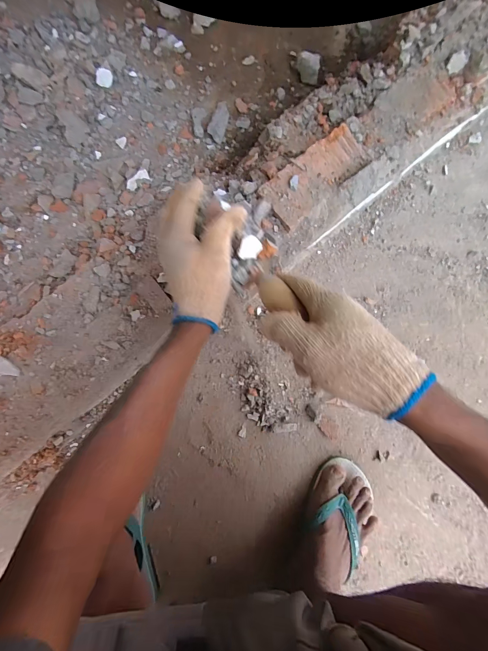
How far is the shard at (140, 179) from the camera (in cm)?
60.0
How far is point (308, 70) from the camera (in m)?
0.61
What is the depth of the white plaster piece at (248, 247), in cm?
35.0
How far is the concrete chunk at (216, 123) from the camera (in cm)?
63.1
